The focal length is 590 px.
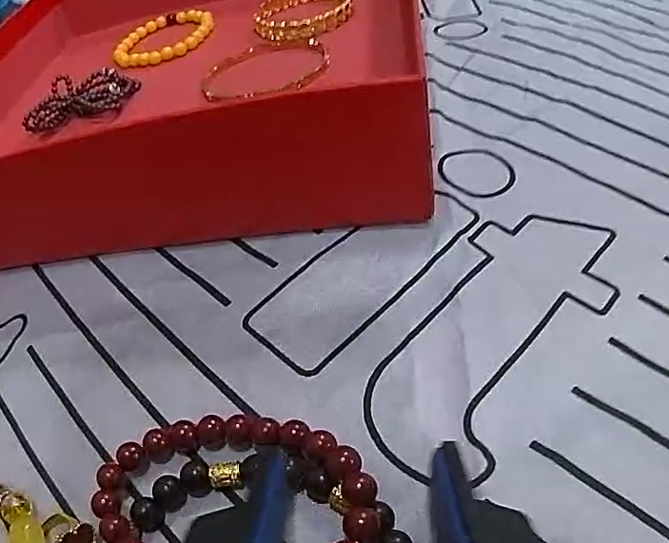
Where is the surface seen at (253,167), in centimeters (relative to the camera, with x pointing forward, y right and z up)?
(16.4, -2.3, 2.9)

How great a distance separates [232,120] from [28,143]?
182 mm

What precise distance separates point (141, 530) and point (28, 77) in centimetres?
30.5

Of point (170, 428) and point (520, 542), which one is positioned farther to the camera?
point (170, 428)

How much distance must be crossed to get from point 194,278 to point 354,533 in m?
0.10

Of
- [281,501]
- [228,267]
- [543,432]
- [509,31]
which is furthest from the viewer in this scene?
[509,31]

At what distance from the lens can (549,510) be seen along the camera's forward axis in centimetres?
11.5

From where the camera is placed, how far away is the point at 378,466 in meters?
0.13

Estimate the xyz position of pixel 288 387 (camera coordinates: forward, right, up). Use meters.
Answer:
(0.150, -0.012, -0.030)

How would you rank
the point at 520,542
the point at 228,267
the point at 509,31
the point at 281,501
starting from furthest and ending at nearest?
1. the point at 509,31
2. the point at 228,267
3. the point at 281,501
4. the point at 520,542

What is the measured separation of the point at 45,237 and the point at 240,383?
9.4cm

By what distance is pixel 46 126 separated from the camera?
10.74 inches

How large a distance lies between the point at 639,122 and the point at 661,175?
3.3 centimetres

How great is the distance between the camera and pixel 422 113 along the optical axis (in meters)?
0.15

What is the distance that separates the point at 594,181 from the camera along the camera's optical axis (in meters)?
0.18

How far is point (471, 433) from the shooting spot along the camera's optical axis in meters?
0.13

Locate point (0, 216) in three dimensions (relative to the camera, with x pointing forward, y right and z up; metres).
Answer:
(0.181, -0.116, 0.021)

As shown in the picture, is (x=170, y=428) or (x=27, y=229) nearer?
(x=170, y=428)

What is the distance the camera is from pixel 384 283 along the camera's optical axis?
0.547 feet

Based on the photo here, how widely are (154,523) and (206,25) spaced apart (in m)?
0.28

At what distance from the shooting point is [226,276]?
179mm

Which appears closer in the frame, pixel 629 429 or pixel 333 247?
pixel 629 429

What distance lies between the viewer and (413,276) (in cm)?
16.7
